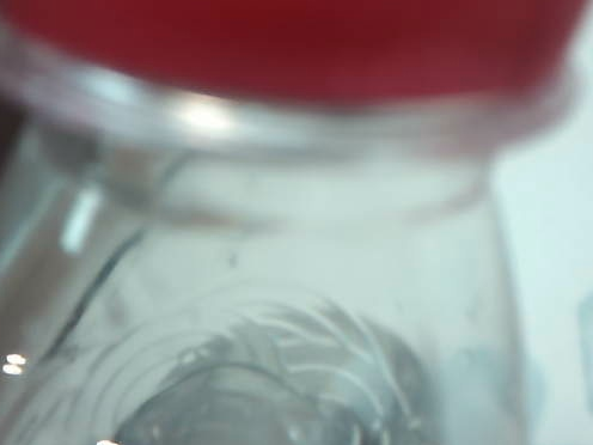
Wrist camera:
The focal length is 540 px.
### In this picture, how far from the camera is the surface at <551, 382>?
around 7.0 in

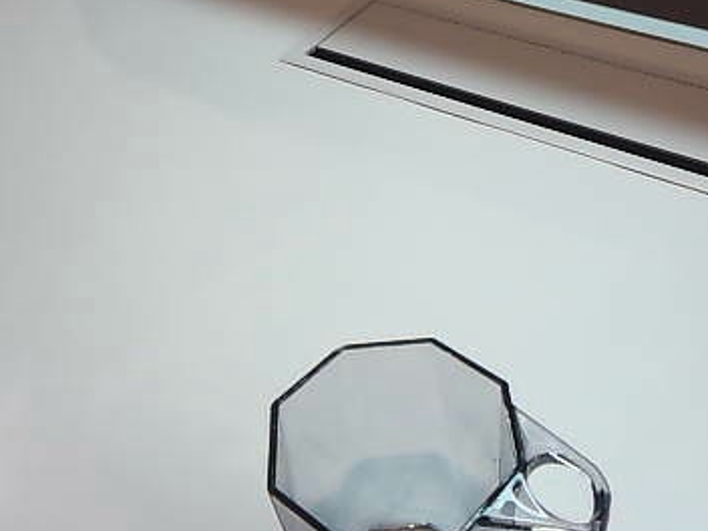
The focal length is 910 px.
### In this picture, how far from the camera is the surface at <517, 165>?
around 21.6 in

